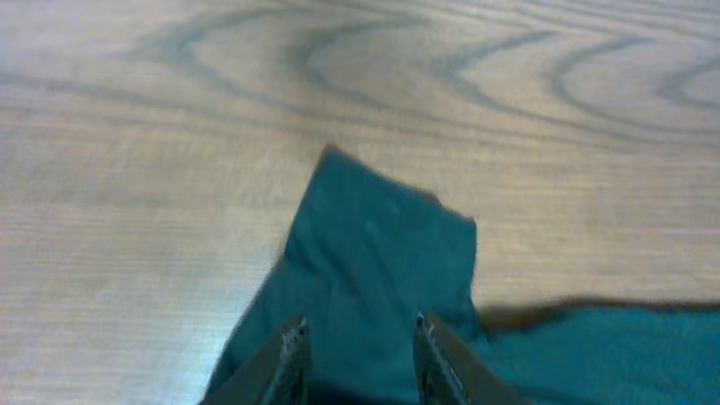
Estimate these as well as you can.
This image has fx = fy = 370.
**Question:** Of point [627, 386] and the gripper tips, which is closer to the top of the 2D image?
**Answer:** the gripper tips

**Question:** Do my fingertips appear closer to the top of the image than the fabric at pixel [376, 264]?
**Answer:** no

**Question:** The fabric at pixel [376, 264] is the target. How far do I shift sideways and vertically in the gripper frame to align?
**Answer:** 0.4 inches to the right; 3.3 inches down

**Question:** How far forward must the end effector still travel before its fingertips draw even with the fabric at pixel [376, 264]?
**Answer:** about 5.7 inches

